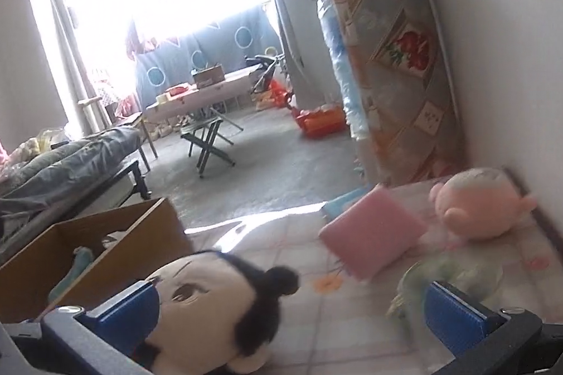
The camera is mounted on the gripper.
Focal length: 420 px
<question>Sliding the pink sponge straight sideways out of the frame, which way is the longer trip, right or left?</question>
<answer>left</answer>
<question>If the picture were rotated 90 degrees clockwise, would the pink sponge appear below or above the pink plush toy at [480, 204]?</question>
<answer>above</answer>
